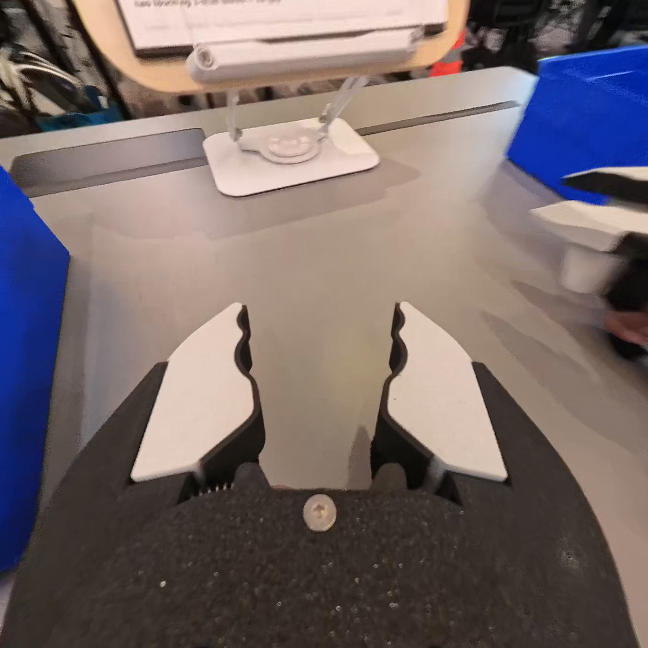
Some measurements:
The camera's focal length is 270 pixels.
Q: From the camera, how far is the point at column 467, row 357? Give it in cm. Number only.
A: 9.0
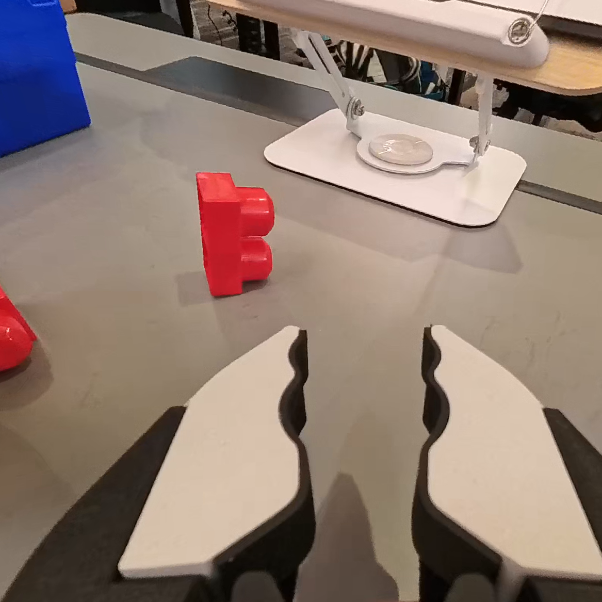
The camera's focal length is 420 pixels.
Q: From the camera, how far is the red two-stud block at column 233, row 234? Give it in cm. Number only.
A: 24.9
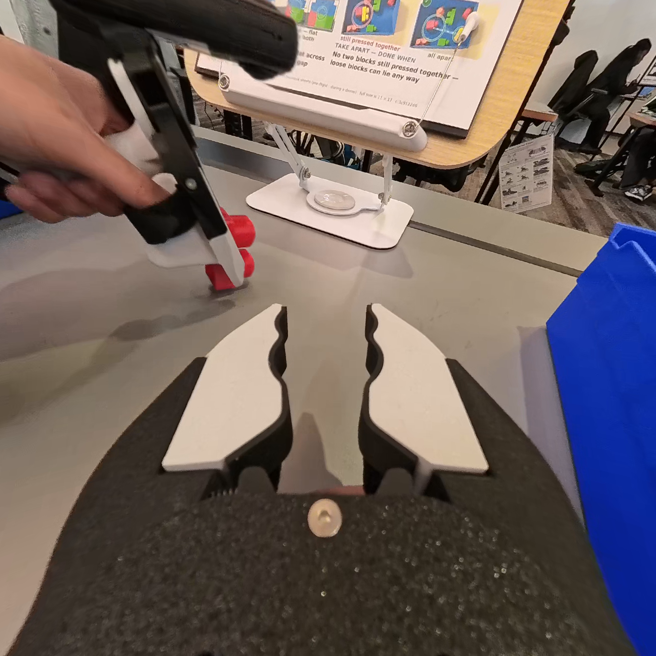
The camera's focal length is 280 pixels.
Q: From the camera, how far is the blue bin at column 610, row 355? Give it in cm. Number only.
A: 18.1
